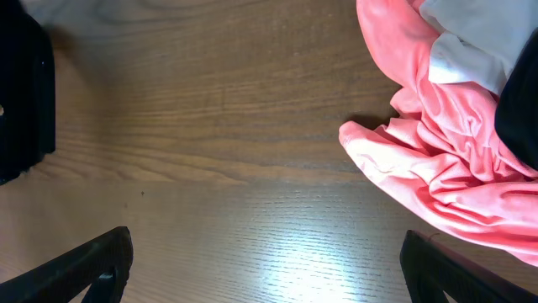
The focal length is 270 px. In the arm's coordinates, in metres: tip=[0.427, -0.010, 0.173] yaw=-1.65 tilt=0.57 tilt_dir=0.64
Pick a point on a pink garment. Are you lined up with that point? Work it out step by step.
Pink garment: at (435, 158)
Going straight down, the gripper lands at: (341, 185)
Gap right in the image ≈ 0.074 m
Gap up in the image ≈ 0.028 m
Image right, in the arm's axes = (cos(yaw), sin(yaw)) = (cos(-1.65), sin(-1.65)) = (-0.079, -0.997)
Image up, in the arm's axes = (-sin(yaw), cos(yaw)) = (0.997, -0.079)
Move = gap right × image right + gap up × image up = 0.074 × (-0.079, -0.997) + 0.028 × (0.997, -0.079) = (0.022, -0.076) m
Target = tip + move = (0.427, -0.010) + (0.022, -0.076) = (0.449, -0.086) m
Distance to move = √(0.022² + (-0.076)²) = 0.079 m
Lined up (within 0.02 m)? 0.079 ≥ 0.02, so no
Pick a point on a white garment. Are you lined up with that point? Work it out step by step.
White garment: at (486, 28)
Going straight down, the gripper lands at: (341, 185)
Gap right in the image ≈ 0.100 m
Gap up in the image ≈ 0.115 m
Image right, in the arm's axes = (cos(yaw), sin(yaw)) = (cos(-1.65), sin(-1.65)) = (-0.079, -0.997)
Image up, in the arm's axes = (-sin(yaw), cos(yaw)) = (0.997, -0.079)
Move = gap right × image right + gap up × image up = 0.100 × (-0.079, -0.997) + 0.115 × (0.997, -0.079) = (0.107, -0.109) m
Target = tip + move = (0.427, -0.010) + (0.107, -0.109) = (0.534, -0.119) m
Distance to move = √(0.107² + (-0.109)²) = 0.153 m
Lined up (within 0.02 m)? 0.153 ≥ 0.02, so no
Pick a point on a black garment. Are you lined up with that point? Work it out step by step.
Black garment: at (516, 114)
Going straight down, the gripper lands at: (341, 185)
Gap right in the image ≈ 0.114 m
Gap up in the image ≈ 0.057 m
Image right, in the arm's axes = (cos(yaw), sin(yaw)) = (cos(-1.65), sin(-1.65)) = (-0.079, -0.997)
Image up, in the arm's axes = (-sin(yaw), cos(yaw)) = (0.997, -0.079)
Move = gap right × image right + gap up × image up = 0.114 × (-0.079, -0.997) + 0.057 × (0.997, -0.079) = (0.048, -0.118) m
Target = tip + move = (0.427, -0.010) + (0.048, -0.118) = (0.475, -0.128) m
Distance to move = √(0.048² + (-0.118)²) = 0.127 m
Lined up (within 0.02 m)? 0.127 ≥ 0.02, so no
